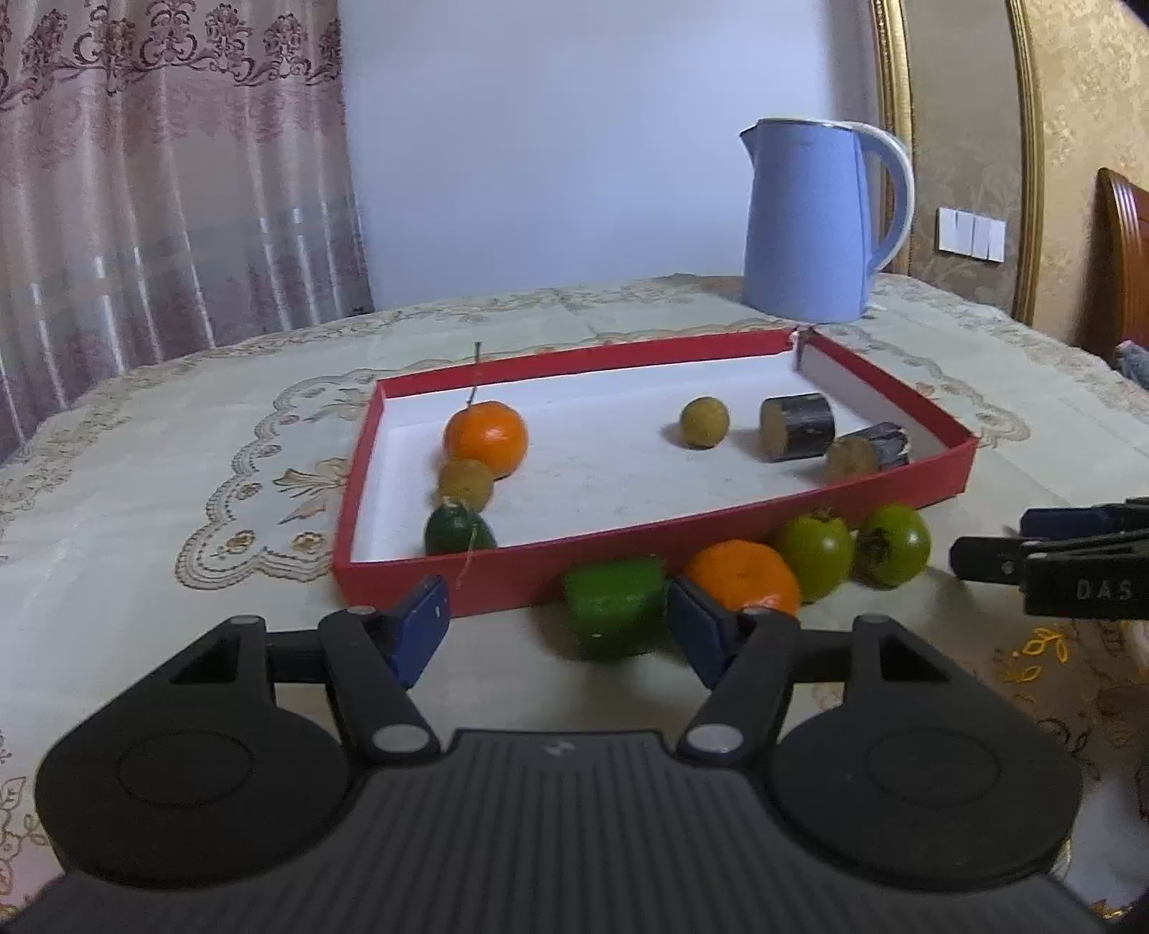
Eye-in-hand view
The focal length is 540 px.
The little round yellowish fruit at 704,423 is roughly 2.8 cm across.
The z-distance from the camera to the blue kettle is 49.8 cm.
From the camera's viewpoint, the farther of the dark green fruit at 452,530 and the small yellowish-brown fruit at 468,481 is the small yellowish-brown fruit.
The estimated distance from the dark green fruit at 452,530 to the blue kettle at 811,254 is 49.8 cm.
